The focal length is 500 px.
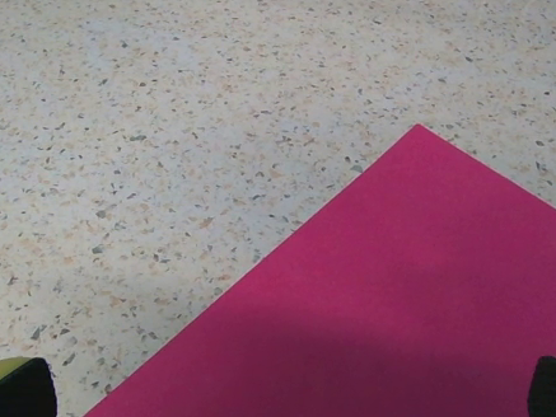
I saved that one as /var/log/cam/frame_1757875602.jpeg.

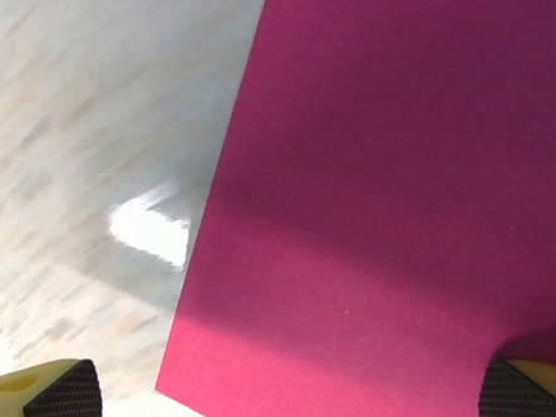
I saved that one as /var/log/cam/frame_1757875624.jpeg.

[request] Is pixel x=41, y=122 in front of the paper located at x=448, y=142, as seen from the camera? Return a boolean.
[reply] False
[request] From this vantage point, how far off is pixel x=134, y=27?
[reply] Approximately 9.2 cm.
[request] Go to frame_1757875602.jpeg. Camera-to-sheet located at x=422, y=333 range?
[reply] Approximately 17.7 cm.
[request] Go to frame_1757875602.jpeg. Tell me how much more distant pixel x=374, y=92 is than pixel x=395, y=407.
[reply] Approximately 9.4 cm.
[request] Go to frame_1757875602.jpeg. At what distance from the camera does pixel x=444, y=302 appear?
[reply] Approximately 18.5 cm.
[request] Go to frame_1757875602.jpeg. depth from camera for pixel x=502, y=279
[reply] Approximately 19.1 cm.
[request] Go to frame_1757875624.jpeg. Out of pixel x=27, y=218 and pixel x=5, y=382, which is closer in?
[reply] Pixel x=5, y=382.
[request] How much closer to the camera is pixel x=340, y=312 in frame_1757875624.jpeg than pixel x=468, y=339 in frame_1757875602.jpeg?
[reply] 7.9 cm.
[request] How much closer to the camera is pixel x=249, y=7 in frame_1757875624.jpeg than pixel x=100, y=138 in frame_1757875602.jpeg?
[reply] 14.7 cm.
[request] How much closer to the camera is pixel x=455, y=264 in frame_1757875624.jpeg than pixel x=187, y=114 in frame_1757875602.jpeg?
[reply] 15.5 cm.
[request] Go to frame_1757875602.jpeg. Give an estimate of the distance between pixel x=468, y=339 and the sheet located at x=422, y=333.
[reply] Approximately 1.6 cm.
